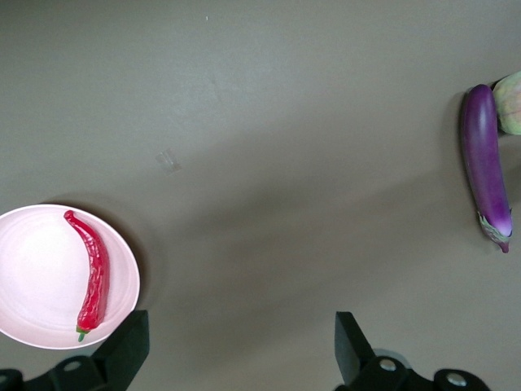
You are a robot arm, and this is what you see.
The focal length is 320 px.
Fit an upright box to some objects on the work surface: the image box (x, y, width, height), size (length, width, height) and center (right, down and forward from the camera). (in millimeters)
purple eggplant: [462, 85, 50, 168]; [230, 42, 35]; [301, -28, 424] mm

